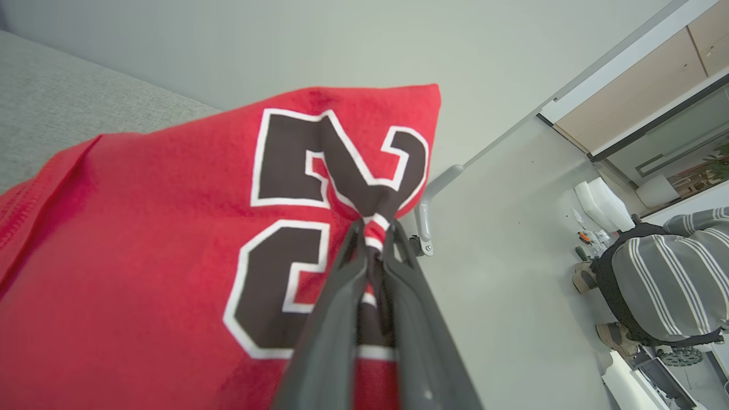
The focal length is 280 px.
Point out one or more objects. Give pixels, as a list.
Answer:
- red garment (142, 257)

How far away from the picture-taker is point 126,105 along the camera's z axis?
21.8 cm

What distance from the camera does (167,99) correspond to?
0.811 feet

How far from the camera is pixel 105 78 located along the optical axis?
22.1 cm

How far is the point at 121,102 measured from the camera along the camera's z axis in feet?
0.713

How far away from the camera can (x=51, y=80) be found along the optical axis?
190 millimetres

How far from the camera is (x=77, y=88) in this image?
20.3 centimetres
